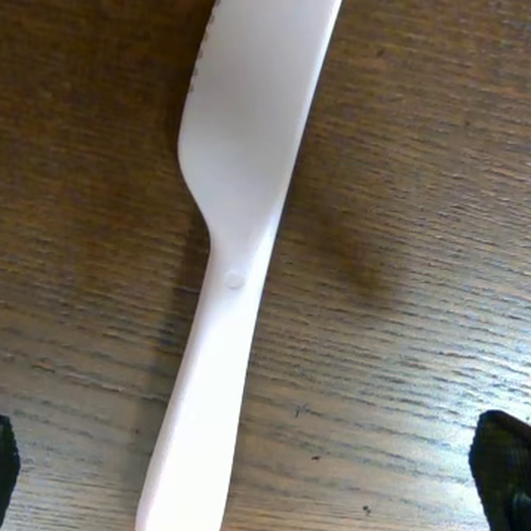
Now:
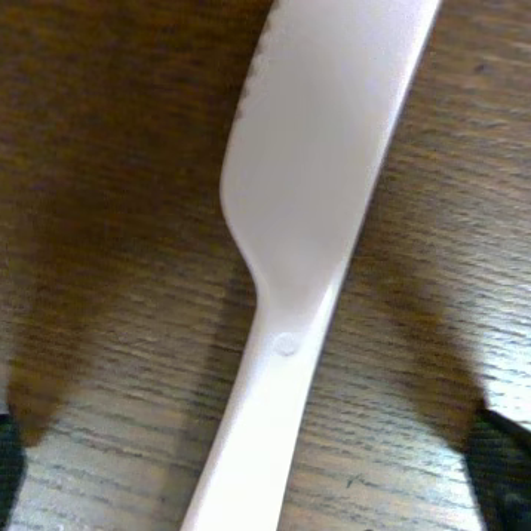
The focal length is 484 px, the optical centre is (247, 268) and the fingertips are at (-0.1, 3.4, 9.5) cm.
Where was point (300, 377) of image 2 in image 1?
[248, 315]
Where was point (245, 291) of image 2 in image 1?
[202, 240]
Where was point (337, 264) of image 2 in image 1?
[273, 212]
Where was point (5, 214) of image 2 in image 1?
[1, 175]
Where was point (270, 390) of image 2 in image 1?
[223, 330]
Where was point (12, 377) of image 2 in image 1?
[5, 320]
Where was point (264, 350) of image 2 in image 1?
[217, 293]
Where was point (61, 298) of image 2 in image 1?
[48, 248]
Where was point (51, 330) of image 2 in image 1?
[39, 276]
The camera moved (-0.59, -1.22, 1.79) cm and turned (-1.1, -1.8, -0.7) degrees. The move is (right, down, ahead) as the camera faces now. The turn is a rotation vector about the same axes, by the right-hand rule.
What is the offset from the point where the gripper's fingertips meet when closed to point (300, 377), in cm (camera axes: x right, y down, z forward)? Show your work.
Same point in image 1: (248, 315)
Lens distortion: small
Corrected for the turn = (248, 315) rotated by (1.1, 1.8, 0.7) degrees = (263, 306)
Disparity in y = 306 - 377 = -71 px
Pixels from centre = 306 - 268 = 38 px
Depth = (focal length · move down - pixels from centre · move ahead) / disparity = (484 · (-1.22) - 38 · 1.79) / (-71) = (-590.48 - 68.02) / (-71) = -658.5 / (-71) = 9.3 cm
Right of the camera = (x - centre x) · depth / focal length = (300 - 247) · 9.3 / 484 = 1.0 cm
Down from the camera = (y - centre y) · depth / focal length = (377 - 268) · 9.3 / 484 = 2.1 cm
Offset = (right, down, depth) - fingertips = (1.0, 2.1, 9.3) - (-0.1, 3.4, 9.5) = (1.1, -1.3, -0.2) cm
Between the fingers? maybe
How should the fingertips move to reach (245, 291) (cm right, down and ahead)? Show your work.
Same point in image 1: (202, 240)
Lens distortion: small
Corrected for the turn = (202, 240) rotated by (1.1, 1.8, 0.7) degrees = (218, 230)
Disparity in y = 230 - 291 = -61 px
Pixels from centre = 230 - 268 = -38 px
Depth = (focal length · move down - pixels from centre · move ahead) / disparity = (484 · (-1.22) - (-38) · 1.79) / (-61) = (-590.48 - (-68.02)) / (-61) = -522.46 / (-61) = 8.6 cm
Right of the camera = (x - centre x) · depth / focal length = (245 - 247) · 8.6 / 484 = 0.0 cm
Down from the camera = (y - centre y) · depth / focal length = (291 - 268) · 8.6 / 484 = 0.4 cm
Offset = (right, down, depth) - fingertips = (0.0, 0.4, 8.6) - (-0.1, 3.4, 9.5) = (0.1, -3.0, -0.9) cm
Between the fingers? no
